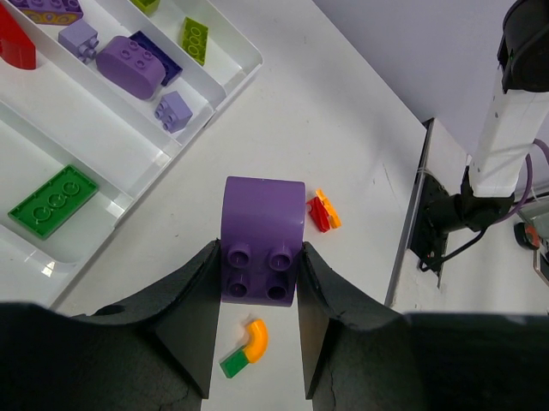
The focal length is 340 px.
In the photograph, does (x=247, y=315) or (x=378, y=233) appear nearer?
(x=247, y=315)

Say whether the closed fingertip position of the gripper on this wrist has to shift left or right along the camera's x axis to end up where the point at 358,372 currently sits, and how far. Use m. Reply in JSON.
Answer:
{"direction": "right", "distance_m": 0.020}

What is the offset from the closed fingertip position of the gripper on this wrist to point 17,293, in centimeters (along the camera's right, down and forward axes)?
(-19.5, 5.0, 11.1)

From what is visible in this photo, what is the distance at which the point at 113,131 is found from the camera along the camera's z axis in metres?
0.345

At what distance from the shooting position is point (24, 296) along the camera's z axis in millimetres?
263

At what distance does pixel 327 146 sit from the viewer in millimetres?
540

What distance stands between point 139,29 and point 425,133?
2.049ft

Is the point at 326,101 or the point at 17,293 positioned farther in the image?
the point at 326,101

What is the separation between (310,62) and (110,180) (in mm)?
415

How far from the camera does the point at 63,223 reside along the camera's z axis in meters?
0.290

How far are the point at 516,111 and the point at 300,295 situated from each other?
400 millimetres

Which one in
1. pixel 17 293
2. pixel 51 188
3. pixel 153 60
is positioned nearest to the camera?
pixel 17 293

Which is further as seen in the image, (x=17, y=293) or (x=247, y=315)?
(x=247, y=315)

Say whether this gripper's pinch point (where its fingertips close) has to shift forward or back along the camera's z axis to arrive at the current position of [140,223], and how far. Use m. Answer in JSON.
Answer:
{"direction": "forward", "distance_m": 0.185}

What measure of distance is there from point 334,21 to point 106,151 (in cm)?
59.0

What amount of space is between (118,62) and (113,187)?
135mm

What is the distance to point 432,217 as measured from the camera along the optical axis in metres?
0.604

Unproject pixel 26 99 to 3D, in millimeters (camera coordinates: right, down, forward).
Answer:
(-229, -100, 308)

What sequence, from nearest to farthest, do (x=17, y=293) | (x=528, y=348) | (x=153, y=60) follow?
(x=528, y=348)
(x=17, y=293)
(x=153, y=60)

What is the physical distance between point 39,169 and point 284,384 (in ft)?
1.067

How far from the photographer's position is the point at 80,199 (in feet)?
0.977

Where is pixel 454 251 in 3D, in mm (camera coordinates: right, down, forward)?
(332, 80, 611)

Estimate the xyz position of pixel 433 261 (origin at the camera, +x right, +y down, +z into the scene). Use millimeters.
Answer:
(281, 95, 586)

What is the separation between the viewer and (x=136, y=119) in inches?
13.64

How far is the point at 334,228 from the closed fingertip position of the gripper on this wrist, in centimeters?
33.4

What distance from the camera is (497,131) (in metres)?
0.410

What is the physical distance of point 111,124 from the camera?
1.137 ft
